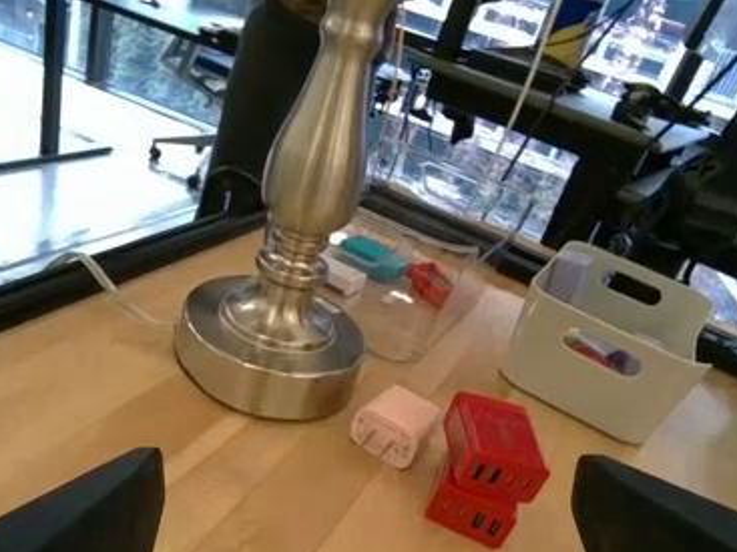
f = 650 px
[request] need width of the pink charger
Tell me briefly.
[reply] Roughly 1.7 inches.
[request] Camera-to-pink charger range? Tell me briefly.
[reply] About 15.5 inches from the camera.
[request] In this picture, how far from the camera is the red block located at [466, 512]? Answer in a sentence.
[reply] I'd say 14.1 inches.
